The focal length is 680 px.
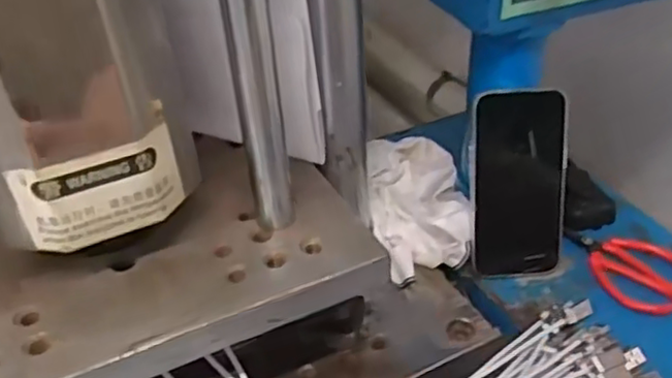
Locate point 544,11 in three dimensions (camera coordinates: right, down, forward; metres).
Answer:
(0.146, -0.122, 0.483)

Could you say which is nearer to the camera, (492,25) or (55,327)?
(55,327)

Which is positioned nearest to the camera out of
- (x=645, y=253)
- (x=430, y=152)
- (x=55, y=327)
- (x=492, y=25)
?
(x=55, y=327)

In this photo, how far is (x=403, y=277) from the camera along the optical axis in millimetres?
546

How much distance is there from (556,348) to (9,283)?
35.9cm

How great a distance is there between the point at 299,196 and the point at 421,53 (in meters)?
1.095

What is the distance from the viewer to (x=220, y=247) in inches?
16.45

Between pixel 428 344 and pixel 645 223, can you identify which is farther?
pixel 645 223

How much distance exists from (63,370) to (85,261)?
8.1cm

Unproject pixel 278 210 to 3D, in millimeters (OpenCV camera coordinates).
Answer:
(-35, 14, 425)

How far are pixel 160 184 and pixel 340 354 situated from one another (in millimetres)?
195

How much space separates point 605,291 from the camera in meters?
0.525

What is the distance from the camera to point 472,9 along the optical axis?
1.591 feet

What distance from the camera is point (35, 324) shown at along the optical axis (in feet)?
1.228

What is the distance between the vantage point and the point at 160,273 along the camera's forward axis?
403 millimetres

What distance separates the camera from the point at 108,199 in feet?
1.201

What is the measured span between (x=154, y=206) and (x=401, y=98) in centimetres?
125.3

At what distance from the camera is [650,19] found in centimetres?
105.2

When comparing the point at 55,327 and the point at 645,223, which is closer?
the point at 55,327

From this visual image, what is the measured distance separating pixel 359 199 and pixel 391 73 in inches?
42.60

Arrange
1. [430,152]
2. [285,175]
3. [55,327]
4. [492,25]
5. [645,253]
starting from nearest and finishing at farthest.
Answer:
[55,327], [285,175], [492,25], [645,253], [430,152]

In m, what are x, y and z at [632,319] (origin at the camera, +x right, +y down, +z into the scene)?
(0.228, 0.101, 0.505)

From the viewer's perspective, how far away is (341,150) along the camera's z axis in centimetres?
49.9
